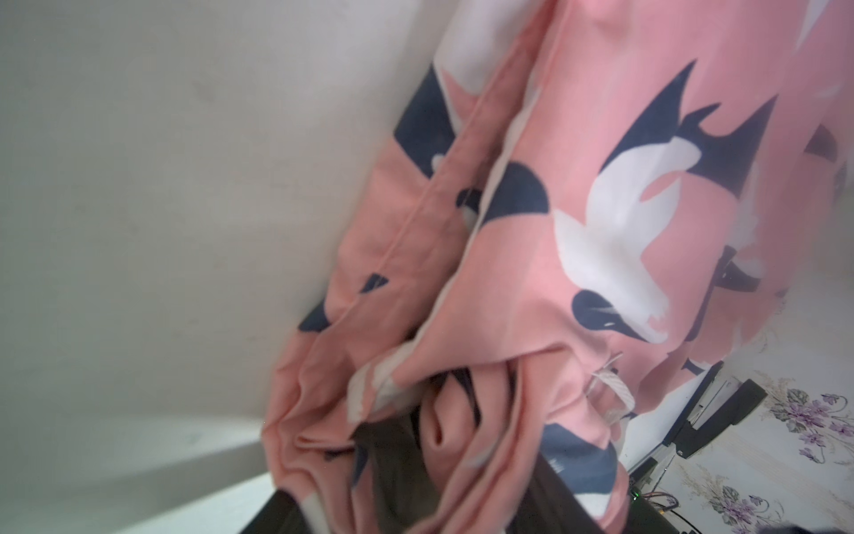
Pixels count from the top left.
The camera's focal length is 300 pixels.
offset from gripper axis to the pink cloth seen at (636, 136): 54mm right; 81mm up
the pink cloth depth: 76mm
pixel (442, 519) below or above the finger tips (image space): below
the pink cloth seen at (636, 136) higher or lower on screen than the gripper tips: higher
